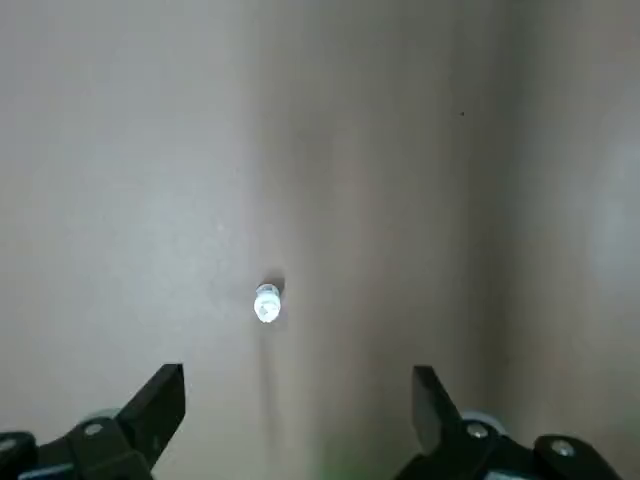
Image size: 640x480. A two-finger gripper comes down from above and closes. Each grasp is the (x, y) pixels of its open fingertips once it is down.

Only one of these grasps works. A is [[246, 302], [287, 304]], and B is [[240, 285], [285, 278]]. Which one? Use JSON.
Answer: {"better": "A", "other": "slips"}

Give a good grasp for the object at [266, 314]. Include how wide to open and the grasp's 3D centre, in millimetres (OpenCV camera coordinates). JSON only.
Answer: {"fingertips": [[247, 302], [286, 299]], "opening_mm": 51, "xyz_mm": [-72, 73, 511]}

